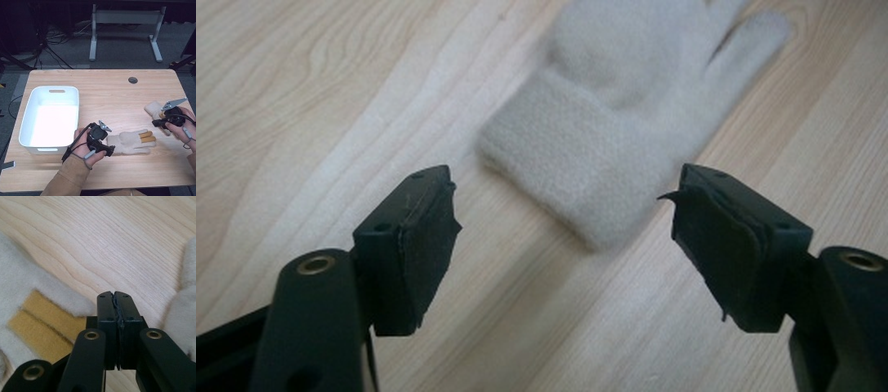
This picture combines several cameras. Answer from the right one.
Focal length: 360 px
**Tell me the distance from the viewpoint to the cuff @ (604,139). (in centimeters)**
~16.0 centimeters

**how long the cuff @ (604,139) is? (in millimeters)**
~80 millimeters

